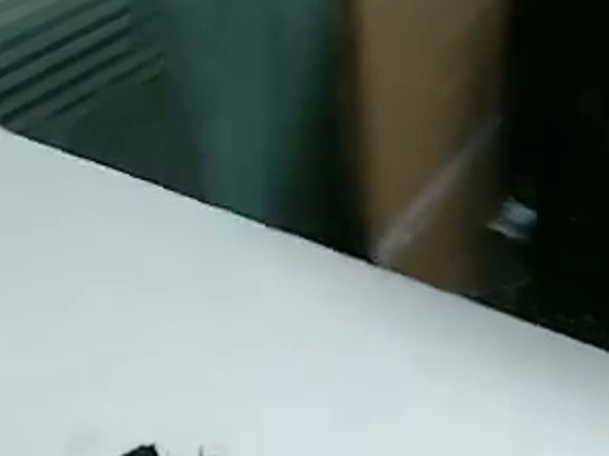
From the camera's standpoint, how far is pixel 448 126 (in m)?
1.355

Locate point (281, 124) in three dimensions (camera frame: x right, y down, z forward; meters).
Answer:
(-0.030, -0.128, 1.207)

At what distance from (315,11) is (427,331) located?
28.90 inches

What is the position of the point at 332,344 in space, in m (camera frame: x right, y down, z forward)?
(0.015, 0.064, 0.526)

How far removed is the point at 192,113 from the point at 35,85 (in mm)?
228

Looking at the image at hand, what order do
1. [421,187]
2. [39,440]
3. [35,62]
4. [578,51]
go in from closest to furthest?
[39,440] → [578,51] → [35,62] → [421,187]

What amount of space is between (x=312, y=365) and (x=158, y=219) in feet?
0.556

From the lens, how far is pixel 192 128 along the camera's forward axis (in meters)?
1.080

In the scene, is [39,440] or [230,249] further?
[230,249]

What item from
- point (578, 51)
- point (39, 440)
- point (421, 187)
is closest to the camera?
point (39, 440)

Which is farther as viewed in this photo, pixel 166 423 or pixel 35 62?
pixel 35 62

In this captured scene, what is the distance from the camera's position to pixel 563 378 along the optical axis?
50.3 cm

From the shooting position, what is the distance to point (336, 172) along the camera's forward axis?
131.1 cm

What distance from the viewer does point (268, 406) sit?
48.9 cm

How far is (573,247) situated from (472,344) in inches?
8.65

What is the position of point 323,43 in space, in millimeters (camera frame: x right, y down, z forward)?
(22, -228, 1226)

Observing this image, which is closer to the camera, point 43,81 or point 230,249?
point 230,249

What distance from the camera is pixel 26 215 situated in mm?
632

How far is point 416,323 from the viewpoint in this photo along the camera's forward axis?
53.8 cm

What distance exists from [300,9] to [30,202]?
23.98 inches

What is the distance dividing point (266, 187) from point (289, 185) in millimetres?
43

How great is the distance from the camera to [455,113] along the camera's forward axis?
4.462 ft

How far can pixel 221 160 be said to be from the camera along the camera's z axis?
1.141 metres
